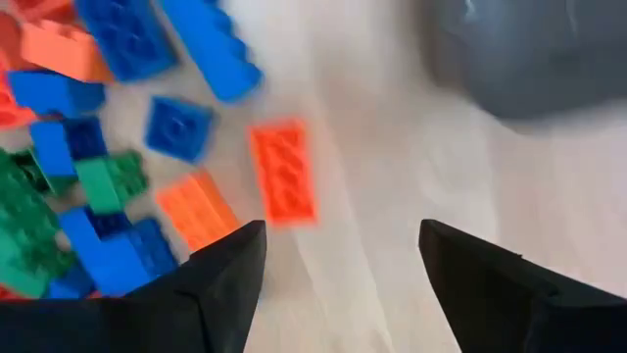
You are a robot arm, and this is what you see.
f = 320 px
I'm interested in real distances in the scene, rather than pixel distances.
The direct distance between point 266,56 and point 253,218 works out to 4 in.
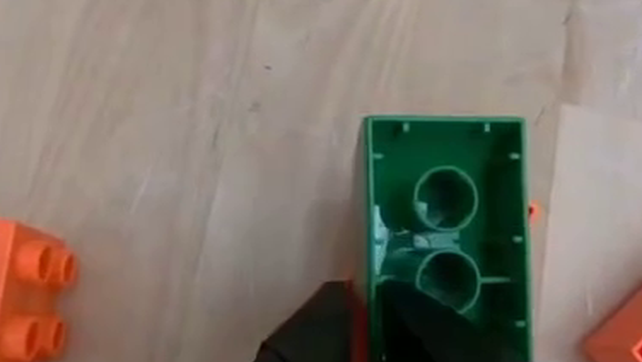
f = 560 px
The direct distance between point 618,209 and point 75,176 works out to 6 in.
